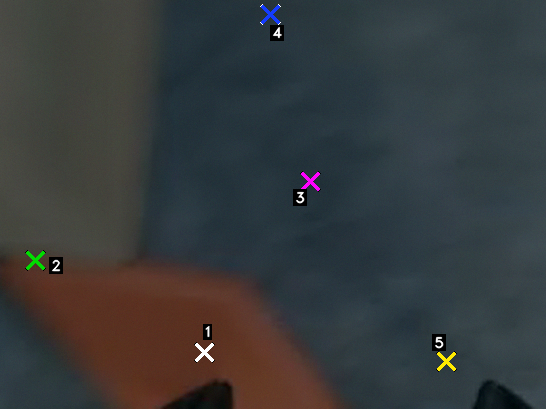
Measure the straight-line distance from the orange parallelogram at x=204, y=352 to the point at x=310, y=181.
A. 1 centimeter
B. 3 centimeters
B
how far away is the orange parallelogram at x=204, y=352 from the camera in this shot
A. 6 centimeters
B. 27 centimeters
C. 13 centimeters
C
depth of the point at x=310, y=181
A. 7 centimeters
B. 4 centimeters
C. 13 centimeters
C
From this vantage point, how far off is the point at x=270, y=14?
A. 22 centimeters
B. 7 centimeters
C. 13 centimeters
C
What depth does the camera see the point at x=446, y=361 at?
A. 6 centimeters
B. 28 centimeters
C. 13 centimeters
C
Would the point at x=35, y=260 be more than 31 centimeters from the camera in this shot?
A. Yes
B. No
B
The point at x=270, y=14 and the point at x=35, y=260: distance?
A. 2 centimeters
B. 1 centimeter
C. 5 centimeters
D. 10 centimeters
C
